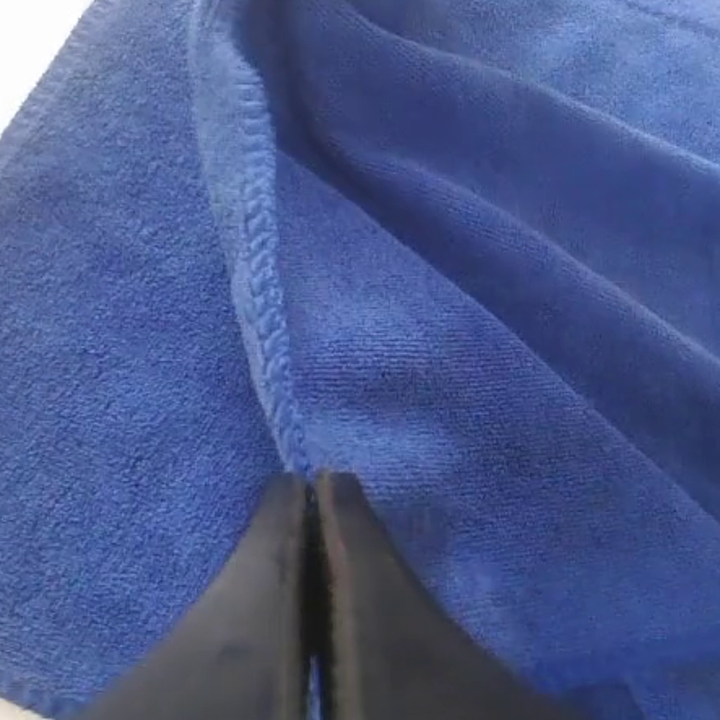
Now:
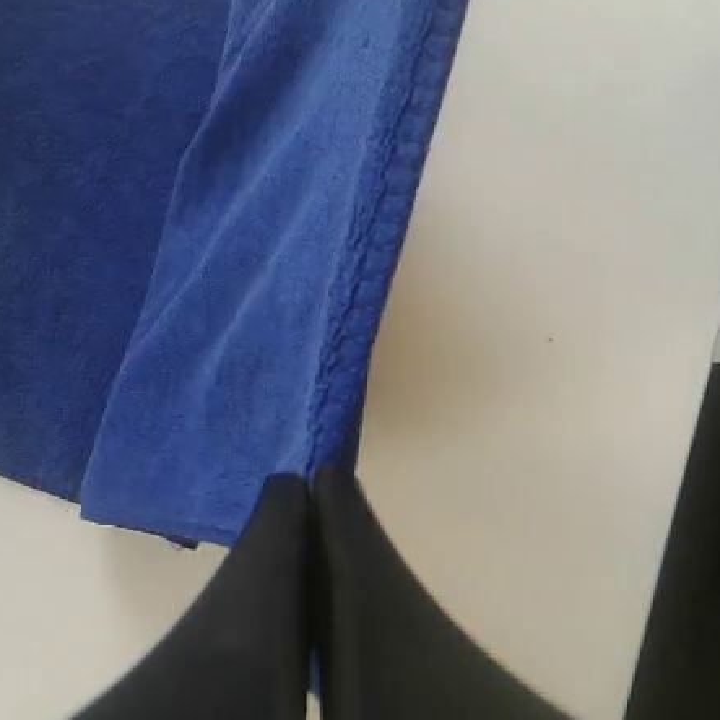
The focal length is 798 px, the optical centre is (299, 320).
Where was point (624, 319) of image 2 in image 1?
out of view
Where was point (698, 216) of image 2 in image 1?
out of view
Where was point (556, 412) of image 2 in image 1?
out of view
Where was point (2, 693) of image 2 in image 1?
out of view
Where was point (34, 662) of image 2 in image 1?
out of view
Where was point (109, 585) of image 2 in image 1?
out of view
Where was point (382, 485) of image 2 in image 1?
out of view
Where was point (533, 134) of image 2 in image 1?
out of view
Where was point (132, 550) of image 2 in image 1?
out of view
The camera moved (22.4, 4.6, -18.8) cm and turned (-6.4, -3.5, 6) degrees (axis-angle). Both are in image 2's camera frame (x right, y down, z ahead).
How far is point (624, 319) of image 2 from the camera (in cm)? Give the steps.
Same point in image 1: out of view, so can't triangulate
Depth by eye ≈ 41.7 cm
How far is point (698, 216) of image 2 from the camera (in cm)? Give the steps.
Same point in image 1: out of view, so can't triangulate
Depth by eye ≈ 43.3 cm
